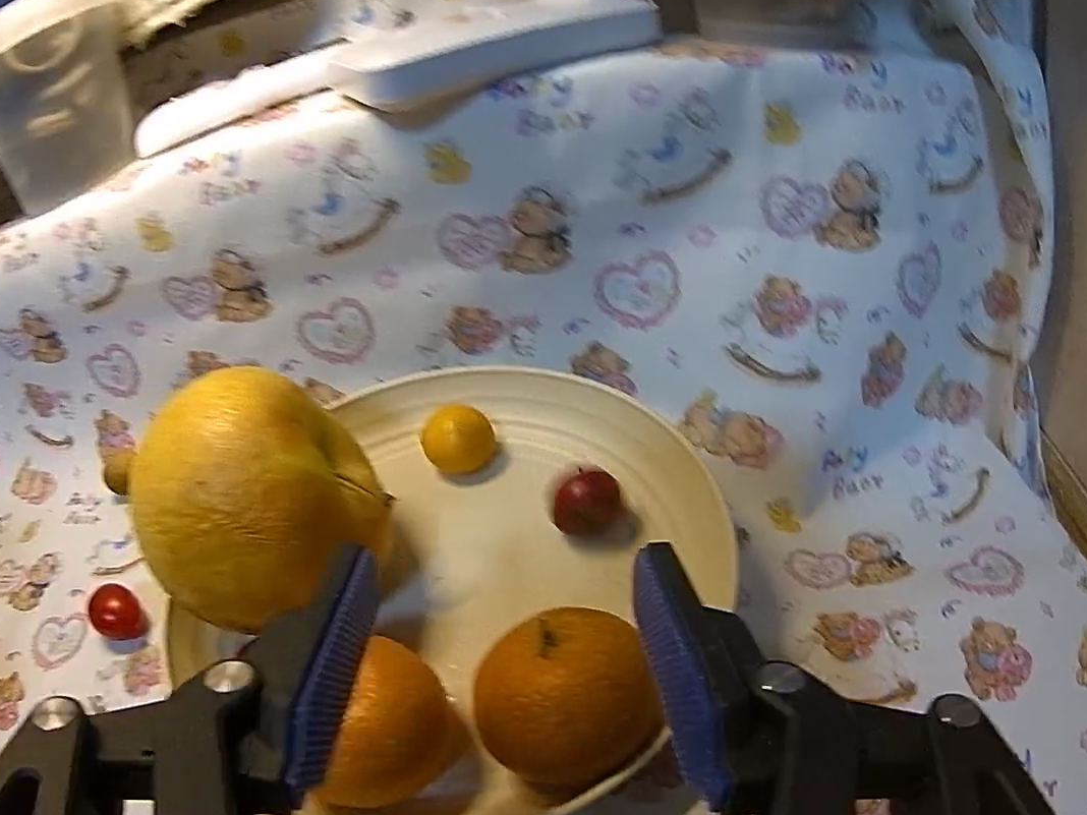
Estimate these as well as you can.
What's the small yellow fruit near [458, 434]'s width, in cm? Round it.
About 3 cm.
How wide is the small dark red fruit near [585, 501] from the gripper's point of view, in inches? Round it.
Just about 1 in.
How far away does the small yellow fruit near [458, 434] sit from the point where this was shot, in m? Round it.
The depth is 0.24 m.
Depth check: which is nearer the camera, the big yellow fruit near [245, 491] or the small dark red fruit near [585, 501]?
Going with the big yellow fruit.
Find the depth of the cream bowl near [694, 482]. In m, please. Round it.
Maybe 0.20 m.
